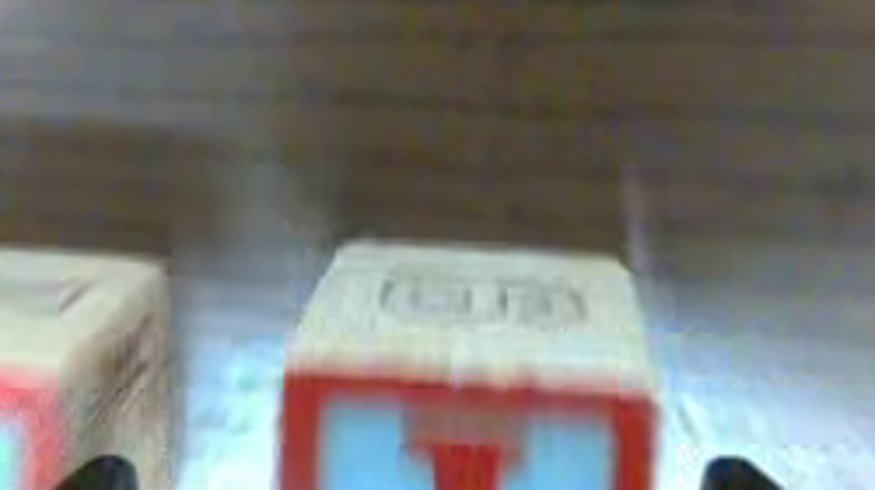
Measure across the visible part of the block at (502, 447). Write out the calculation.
Actual size ≈ 2.9 cm
Endpoints: (280, 438), (651, 454)
Apparent size = √((651 − 280)² + (454 − 438)²) = 371 px
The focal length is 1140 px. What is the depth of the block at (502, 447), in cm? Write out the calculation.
Distance from the camera = focal length × actual size ÷ apparent size = 1140 × 2.9 ÷ 371 = 8.9 cm
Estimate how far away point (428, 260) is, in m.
0.113
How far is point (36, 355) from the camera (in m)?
0.096
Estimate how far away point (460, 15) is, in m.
0.112
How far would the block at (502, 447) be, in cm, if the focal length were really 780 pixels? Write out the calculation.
Distance from the camera = focal length × actual size ÷ apparent size = 780 × 2.9 ÷ 371 = 6.1 cm
